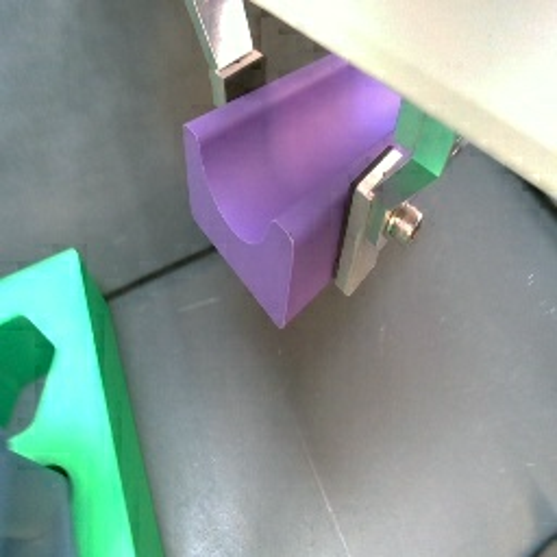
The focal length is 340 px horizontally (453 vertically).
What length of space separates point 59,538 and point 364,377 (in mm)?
166

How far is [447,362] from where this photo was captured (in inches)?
8.72

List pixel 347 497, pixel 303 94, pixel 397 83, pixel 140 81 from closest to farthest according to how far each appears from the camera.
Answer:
1. pixel 397 83
2. pixel 303 94
3. pixel 347 497
4. pixel 140 81

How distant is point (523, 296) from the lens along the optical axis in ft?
0.803

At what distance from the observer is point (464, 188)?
11.30 inches

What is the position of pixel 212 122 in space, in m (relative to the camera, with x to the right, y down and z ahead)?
(-0.024, -0.048, 0.138)

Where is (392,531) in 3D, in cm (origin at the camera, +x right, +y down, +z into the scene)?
(6.5, 10.1, 18.0)

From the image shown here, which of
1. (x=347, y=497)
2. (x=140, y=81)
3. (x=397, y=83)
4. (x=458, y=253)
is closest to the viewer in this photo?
(x=397, y=83)

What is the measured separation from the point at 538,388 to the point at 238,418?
0.192m

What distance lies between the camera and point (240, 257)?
5.45 inches

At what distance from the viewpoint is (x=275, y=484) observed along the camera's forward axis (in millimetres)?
188

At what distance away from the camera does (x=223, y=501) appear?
184 mm

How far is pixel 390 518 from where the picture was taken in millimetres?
183

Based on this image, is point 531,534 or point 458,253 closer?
point 531,534

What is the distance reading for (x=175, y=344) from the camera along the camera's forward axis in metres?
0.220

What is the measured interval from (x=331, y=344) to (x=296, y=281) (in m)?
0.112

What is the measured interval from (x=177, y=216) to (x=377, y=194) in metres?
0.155

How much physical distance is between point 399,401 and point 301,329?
6.9 centimetres

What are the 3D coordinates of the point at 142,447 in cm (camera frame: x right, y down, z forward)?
(-7.4, 7.1, 19.3)

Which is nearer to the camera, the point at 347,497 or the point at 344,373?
the point at 347,497

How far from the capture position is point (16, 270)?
206mm

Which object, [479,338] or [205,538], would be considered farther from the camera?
[479,338]

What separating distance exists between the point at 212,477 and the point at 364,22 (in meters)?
0.178
